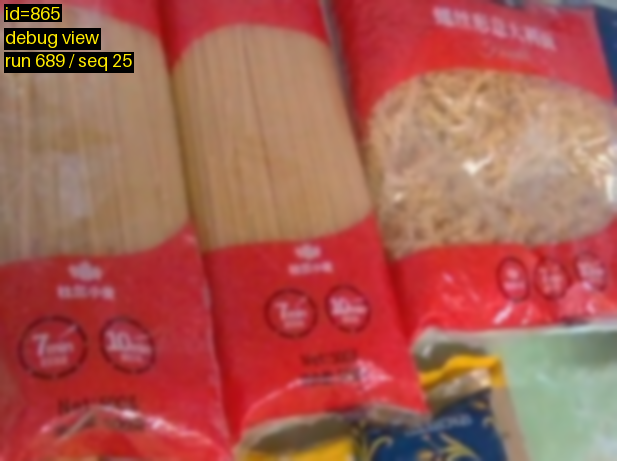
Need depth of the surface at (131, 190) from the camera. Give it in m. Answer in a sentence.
Measured from the camera, the surface at (131, 190) is 0.296 meters away.

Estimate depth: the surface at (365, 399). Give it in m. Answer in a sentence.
Along the camera's viewing axis, the surface at (365, 399) is 0.302 meters out.

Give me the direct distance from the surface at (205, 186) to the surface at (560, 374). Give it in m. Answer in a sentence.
The straight-line distance between the surface at (205, 186) and the surface at (560, 374) is 0.267 meters.

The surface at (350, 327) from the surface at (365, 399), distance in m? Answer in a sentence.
Measured in 3D, the distance from the surface at (350, 327) to the surface at (365, 399) is 0.030 meters.

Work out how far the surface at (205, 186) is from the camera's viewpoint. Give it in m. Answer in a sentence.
The depth at the surface at (205, 186) is 0.323 meters.

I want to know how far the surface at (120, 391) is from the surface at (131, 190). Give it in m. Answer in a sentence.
Measured point to point, the surface at (120, 391) and the surface at (131, 190) are 0.081 meters apart.

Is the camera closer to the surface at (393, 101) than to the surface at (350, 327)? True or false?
false

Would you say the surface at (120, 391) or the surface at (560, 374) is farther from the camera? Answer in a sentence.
Of the surface at (120, 391) and the surface at (560, 374), the more distant from the viewpoint is the surface at (560, 374).

